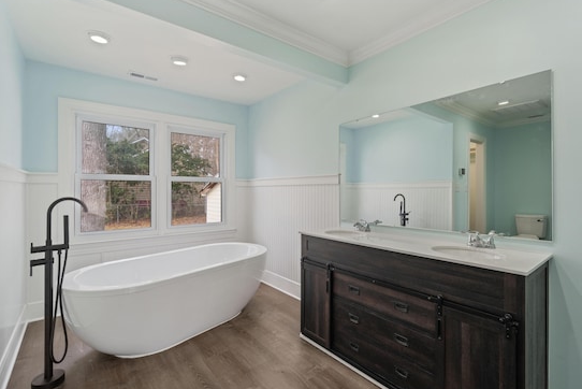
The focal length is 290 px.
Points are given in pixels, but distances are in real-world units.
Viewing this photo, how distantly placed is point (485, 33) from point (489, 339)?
1867 mm

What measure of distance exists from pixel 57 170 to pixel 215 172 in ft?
5.77

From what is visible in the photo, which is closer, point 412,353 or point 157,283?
point 412,353

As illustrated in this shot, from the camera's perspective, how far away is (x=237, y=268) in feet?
8.91

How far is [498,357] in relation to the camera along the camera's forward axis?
1321 millimetres

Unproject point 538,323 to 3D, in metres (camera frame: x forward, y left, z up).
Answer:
(1.45, -1.32, -0.69)

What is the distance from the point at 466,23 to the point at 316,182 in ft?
6.26

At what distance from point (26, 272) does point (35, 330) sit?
568 mm

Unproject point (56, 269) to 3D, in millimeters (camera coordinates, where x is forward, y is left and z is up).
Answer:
(3077, 2373, -762)

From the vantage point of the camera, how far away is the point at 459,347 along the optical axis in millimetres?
1468

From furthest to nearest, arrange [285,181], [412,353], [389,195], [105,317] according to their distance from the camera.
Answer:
[285,181] > [389,195] > [105,317] > [412,353]

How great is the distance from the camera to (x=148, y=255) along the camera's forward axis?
10.9 ft

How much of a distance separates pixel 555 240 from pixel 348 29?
6.84ft

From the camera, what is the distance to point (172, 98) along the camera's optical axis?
3.82 m

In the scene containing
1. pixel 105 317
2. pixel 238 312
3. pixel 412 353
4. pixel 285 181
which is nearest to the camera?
pixel 412 353

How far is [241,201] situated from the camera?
443cm

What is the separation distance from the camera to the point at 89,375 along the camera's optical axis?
211 cm

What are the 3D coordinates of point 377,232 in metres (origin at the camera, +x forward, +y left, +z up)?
(2.58, -0.79, -0.35)

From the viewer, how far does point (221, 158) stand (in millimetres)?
4356

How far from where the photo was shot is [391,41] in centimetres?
241

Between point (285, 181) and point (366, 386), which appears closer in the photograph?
point (366, 386)

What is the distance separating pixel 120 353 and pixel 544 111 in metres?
3.32

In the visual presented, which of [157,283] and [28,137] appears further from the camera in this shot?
[28,137]
